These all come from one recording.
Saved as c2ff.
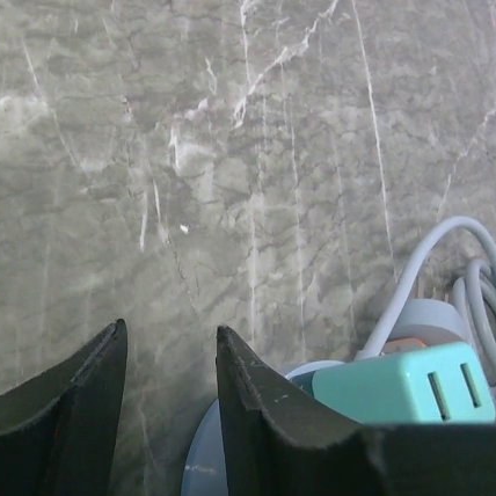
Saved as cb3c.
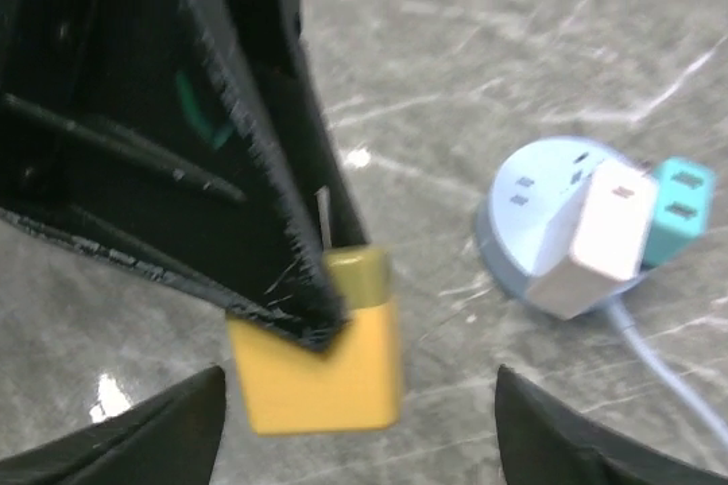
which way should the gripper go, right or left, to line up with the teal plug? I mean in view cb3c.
Right

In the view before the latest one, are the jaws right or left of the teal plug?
Left

